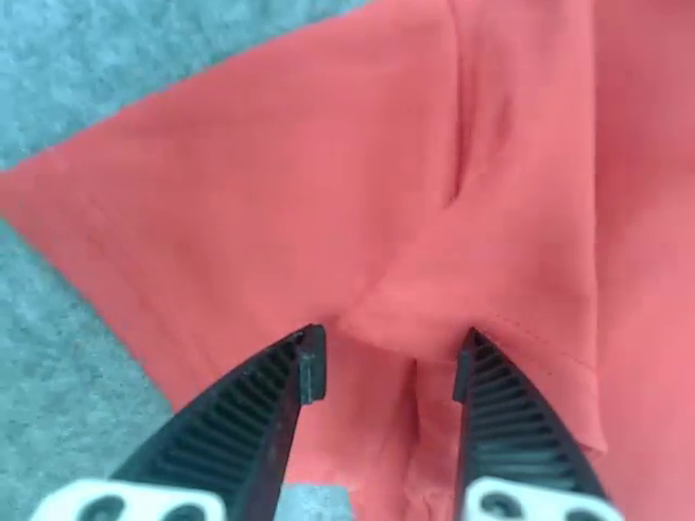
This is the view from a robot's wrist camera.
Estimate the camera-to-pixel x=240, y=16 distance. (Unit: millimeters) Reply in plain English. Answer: Maybe 103 mm.
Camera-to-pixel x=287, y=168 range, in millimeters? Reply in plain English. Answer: 123 mm.
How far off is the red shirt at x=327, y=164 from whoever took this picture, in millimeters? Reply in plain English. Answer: I'd estimate 123 mm.
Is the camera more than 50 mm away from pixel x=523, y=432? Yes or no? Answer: yes
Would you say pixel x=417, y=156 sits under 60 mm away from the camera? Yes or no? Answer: no
